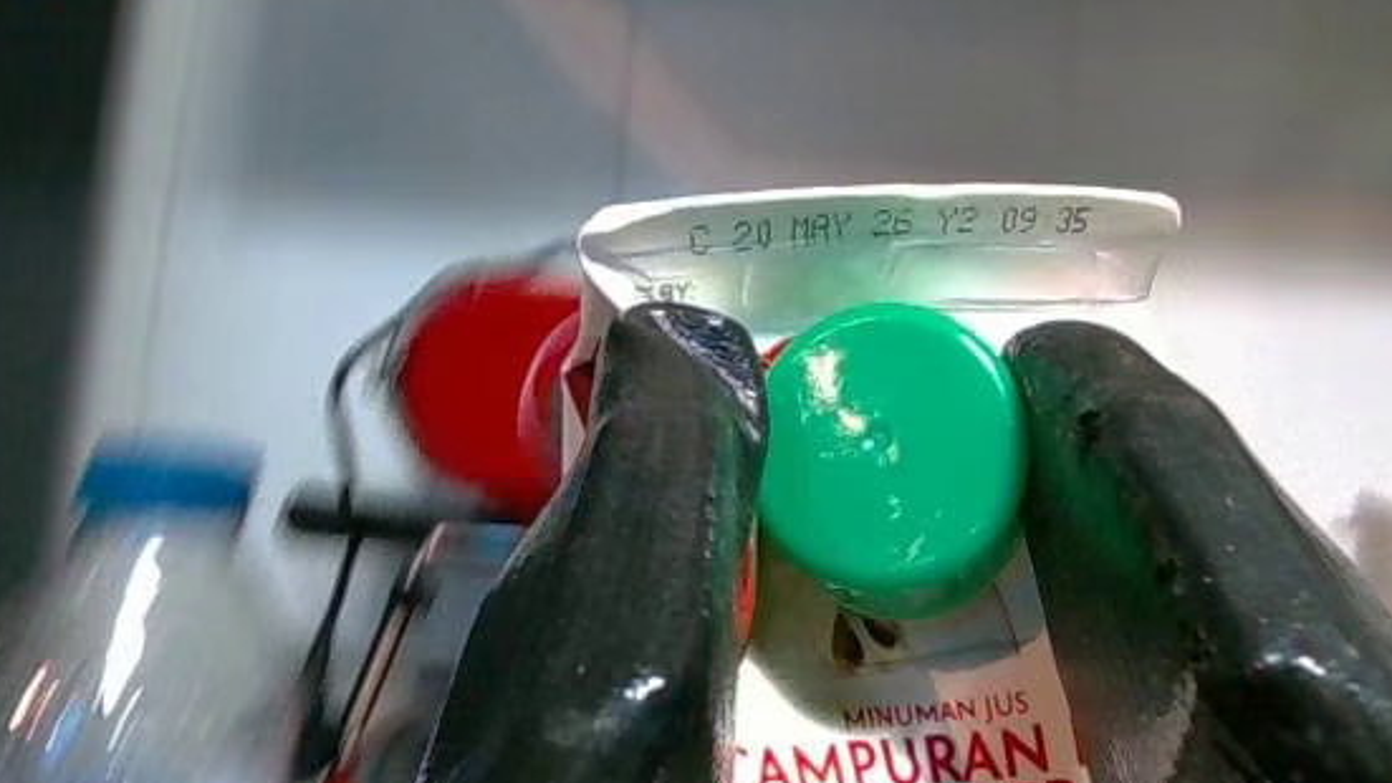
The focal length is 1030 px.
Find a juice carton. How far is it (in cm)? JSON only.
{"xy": [900, 781], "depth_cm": 9.6}
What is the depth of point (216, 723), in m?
0.192
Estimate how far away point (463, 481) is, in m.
0.418
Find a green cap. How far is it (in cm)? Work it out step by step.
Pixel: (890, 458)
Edge pixels: (883, 616), (903, 304)
Size in pixels = √((903 - 883)² + (616 - 304)²) = 313 px
Real size ≈ 2.8 cm
Distance from the camera = focal length × real size / size in pixels = 1030 × 2.8 / 313 = 9.2 cm
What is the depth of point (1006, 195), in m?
0.107
